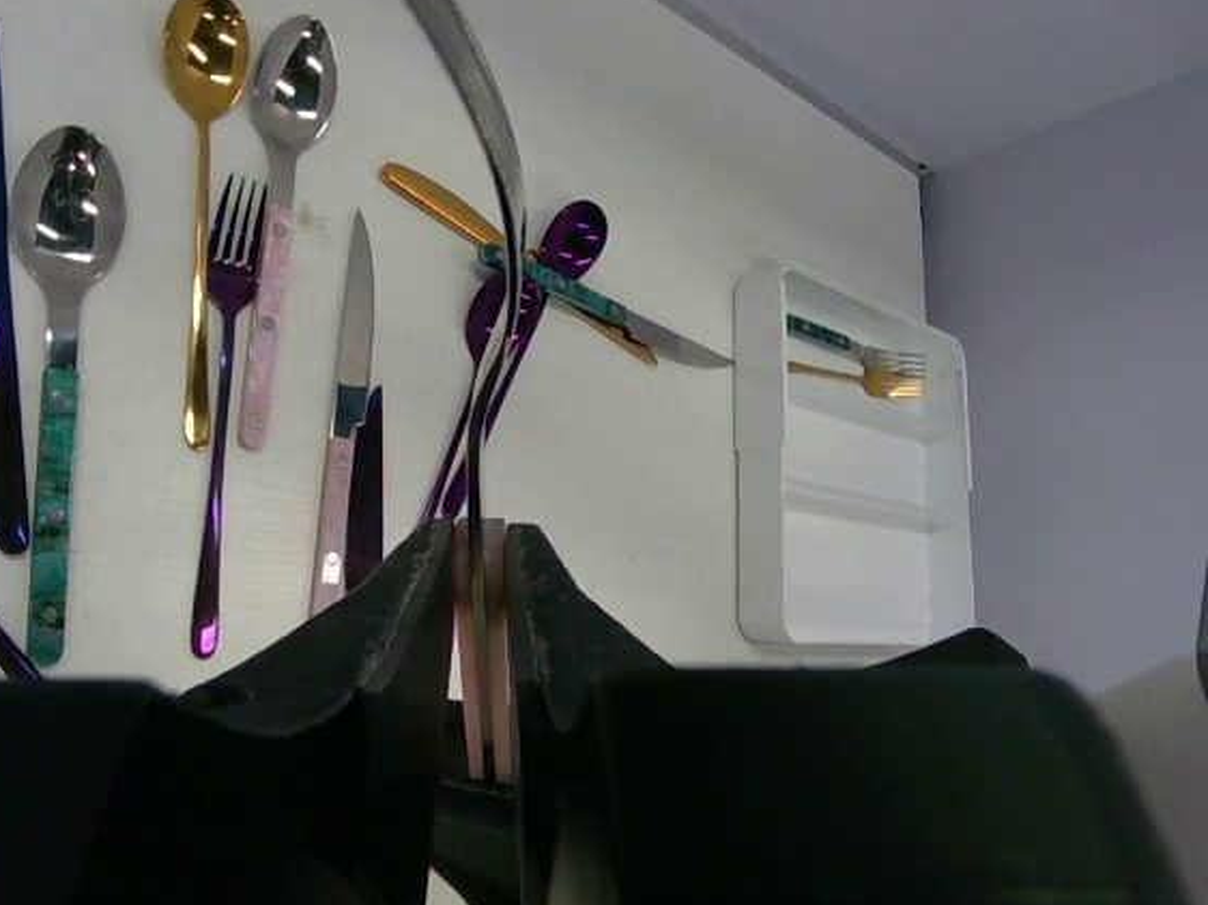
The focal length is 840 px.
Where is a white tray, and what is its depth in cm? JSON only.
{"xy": [852, 504], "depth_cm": 66.5}
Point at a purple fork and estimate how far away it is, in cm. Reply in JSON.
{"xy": [235, 237], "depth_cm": 38.6}
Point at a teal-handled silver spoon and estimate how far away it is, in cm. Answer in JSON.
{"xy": [69, 216], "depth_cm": 32.7}
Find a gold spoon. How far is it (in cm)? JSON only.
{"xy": [207, 48], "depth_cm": 37.3}
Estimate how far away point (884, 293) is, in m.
0.75
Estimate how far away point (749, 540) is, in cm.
57.4
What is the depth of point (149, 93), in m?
0.37
